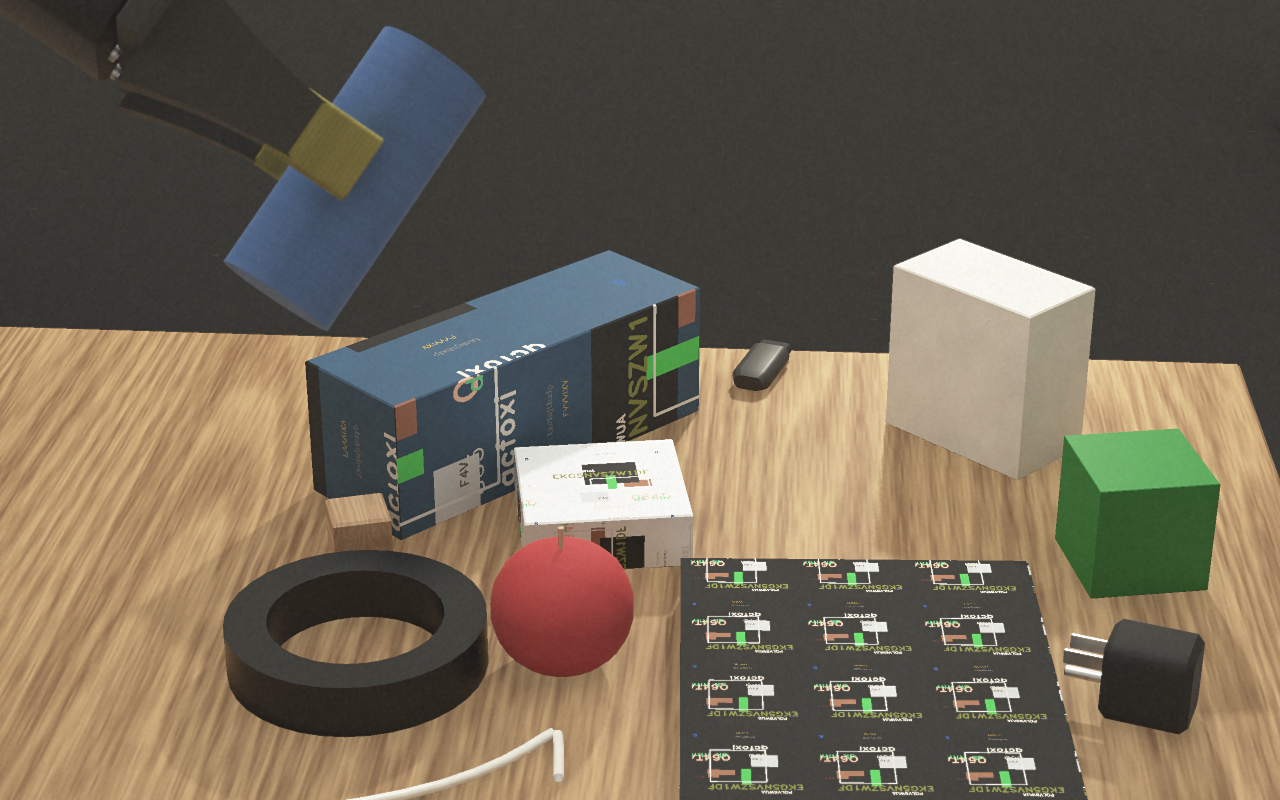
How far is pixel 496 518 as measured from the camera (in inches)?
45.47

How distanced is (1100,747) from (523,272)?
2760mm

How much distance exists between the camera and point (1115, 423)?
1.245 m

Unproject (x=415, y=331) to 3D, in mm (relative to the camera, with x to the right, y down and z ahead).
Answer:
(-110, -34, 1177)

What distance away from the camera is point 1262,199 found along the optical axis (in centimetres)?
397.1

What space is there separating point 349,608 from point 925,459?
1.025 feet

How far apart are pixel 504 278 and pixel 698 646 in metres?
2.681

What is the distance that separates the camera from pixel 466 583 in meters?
1.054

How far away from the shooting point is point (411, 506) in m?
1.132

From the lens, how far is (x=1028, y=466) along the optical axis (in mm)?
1191

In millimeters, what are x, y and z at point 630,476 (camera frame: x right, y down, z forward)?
(-4, 36, 1135)

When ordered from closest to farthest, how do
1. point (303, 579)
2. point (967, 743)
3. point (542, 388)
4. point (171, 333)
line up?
point (967, 743) < point (303, 579) < point (542, 388) < point (171, 333)

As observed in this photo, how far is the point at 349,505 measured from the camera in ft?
3.645

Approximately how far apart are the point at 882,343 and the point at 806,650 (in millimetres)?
2472

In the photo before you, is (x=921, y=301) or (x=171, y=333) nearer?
(x=921, y=301)

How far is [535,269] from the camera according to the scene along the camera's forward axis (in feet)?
12.168

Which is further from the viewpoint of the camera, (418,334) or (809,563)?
(418,334)

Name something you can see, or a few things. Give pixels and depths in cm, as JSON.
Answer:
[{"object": "box", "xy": [502, 386], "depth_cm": 114.8}]
